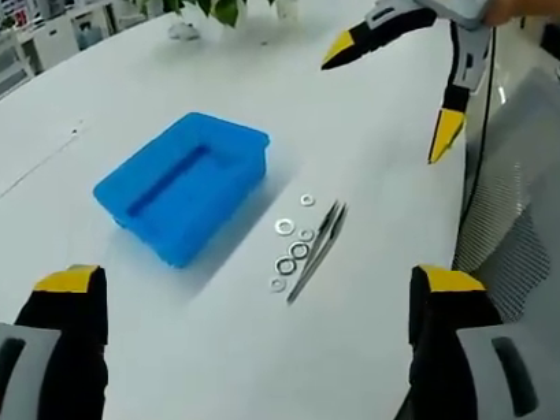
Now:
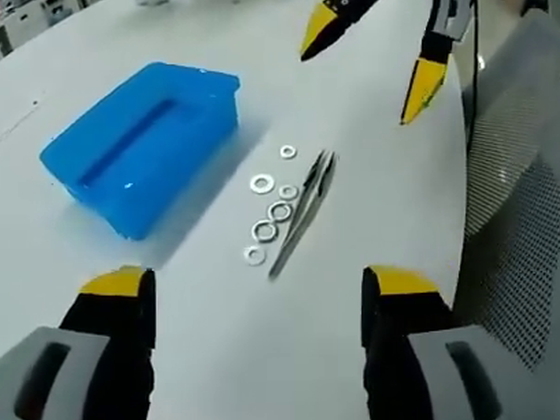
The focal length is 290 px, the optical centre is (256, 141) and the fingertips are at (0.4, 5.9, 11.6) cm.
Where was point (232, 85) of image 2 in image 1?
[263, 141]
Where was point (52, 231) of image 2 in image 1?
[100, 254]
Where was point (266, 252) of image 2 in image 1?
[285, 282]
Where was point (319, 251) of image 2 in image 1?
[330, 283]
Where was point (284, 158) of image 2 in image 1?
[303, 205]
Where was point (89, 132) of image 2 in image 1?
[136, 172]
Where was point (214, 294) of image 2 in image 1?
[242, 313]
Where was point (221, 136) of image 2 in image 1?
[251, 184]
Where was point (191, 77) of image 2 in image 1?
[226, 130]
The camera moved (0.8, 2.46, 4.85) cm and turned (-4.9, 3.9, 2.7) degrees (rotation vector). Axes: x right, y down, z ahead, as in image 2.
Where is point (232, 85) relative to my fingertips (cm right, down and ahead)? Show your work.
In image 1: (263, 141)
Lens distortion: small
With the camera's turn undone = (263, 141) rotated by (4.9, -3.9, -2.7) degrees = (243, 116)
Parallax in y = 116 - 85 = 31 px
Pixels from centre = 116 - 141 = -25 px
Depth = (focal length * move down - pixels from centre * move ahead) / parallax = (290 * 2.46 - (-25) * 4.85) / 31 = (713.4 - (-121.25)) / 31 = 834.65 / 31 = 26.9 cm
Right of the camera = (x - centre x) * depth / focal length = (232 - 256) * 26.9 / 290 = -2.2 cm
Down from the camera = (y - centre y) * depth / focal length = (85 - 141) * 26.9 / 290 = -5.2 cm
From the fingertips = (right, down, depth) - fingertips = (-2.2, -5.2, 26.9) - (0.4, 5.9, 11.6) = (-2.6, -11.1, 15.3) cm
Is that point where the fingertips would close? no
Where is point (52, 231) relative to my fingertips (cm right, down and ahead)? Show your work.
In image 1: (100, 254)
Lens distortion: too large to triangulate
Estimated depth ~ 20.8 cm
Right of the camera ~ -18.7 cm
Down from the camera ~ 8.3 cm
From the fingertips = (right, down, depth) - fingertips = (-18.7, 8.3, 20.8) - (0.4, 5.9, 11.6) = (-19.1, 2.4, 9.2) cm
Is that point where the fingertips would close? no
